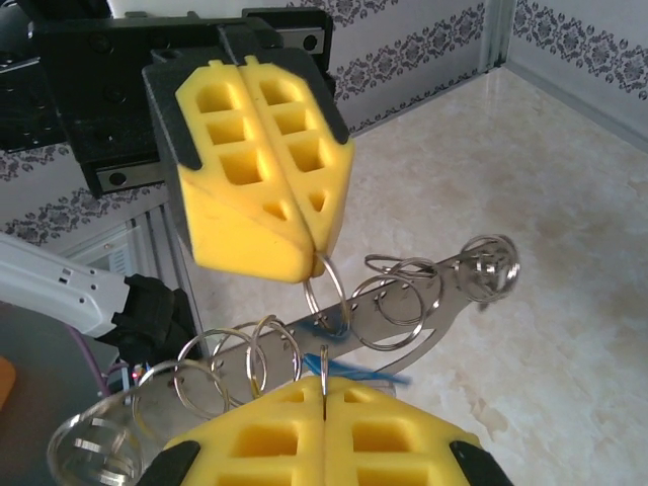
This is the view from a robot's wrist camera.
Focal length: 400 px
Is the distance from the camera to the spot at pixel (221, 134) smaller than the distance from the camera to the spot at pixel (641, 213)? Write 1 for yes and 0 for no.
1
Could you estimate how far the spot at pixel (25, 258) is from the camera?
It's about 37.8 cm away.
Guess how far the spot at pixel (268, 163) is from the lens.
Roughly 10.5 cm.
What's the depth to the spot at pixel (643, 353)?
Roughly 43.6 cm.
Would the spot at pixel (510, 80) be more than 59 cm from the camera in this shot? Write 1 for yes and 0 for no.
1
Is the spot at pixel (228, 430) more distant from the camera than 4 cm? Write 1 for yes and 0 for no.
1
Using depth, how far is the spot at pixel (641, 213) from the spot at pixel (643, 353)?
Around 20.6 cm, point to point.
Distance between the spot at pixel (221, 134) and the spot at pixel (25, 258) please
That's roughly 37.6 cm.
